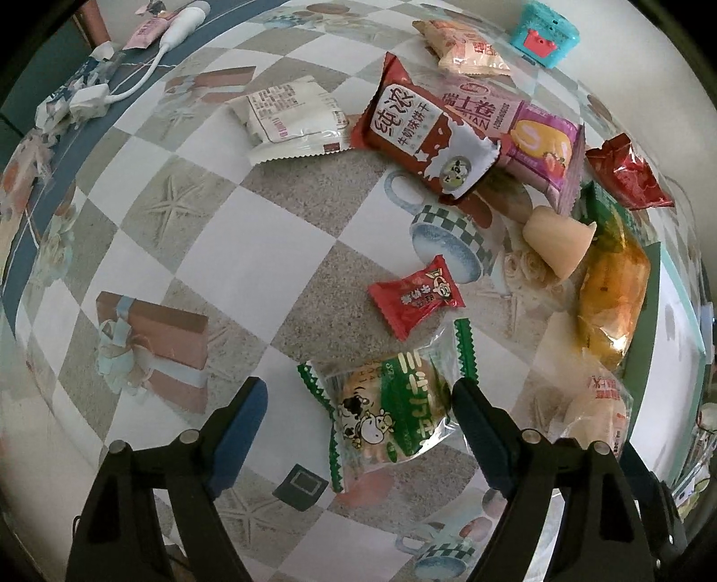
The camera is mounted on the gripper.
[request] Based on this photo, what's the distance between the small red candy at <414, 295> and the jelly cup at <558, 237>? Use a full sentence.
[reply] The distance separating the small red candy at <414, 295> and the jelly cup at <558, 237> is roughly 9.2cm.
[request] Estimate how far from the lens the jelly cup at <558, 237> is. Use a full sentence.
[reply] The jelly cup at <558, 237> is at a depth of 11.9cm.
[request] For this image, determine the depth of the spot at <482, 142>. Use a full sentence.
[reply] The camera is separated from the spot at <482, 142> by 10.3cm.
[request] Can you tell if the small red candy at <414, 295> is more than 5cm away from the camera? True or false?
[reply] True.
